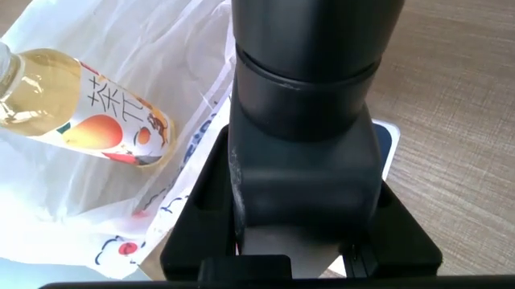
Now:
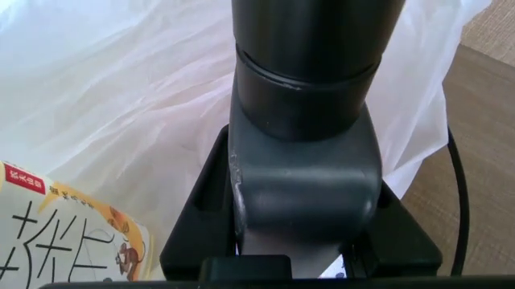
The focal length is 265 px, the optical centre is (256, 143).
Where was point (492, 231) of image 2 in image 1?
[393, 56]
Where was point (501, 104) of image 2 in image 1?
out of view
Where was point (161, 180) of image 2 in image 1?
[166, 90]
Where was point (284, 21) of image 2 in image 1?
on the gripper
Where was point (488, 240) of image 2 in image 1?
[388, 63]
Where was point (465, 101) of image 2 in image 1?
out of view
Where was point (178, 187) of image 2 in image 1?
[177, 91]
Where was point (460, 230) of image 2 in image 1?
hidden
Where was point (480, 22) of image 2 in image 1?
out of view
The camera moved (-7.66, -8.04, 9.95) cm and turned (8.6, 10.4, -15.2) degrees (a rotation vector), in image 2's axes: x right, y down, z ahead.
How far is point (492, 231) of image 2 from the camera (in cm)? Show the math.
Match in image 1: (393, 56)
Lens distortion: small
Corrected for the turn = (393, 56) rotated by (-8.6, -10.4, 15.2) degrees = (345, 131)
Shift in x = 345 - 492 = -147 px
Pixels from centre = 345 - 256 = 89 px
Depth = (focal length * move right - pixels from centre * move ahead) / shift = (265 * (-7.66) - 89 * 9.95) / (-147) = (-2029.9 - 885.55) / (-147) = -2915.45 / (-147) = 19.8 cm
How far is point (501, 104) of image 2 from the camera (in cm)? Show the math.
Match in image 1: out of view, so can't triangulate
Depth by eye ~ 25.6 cm
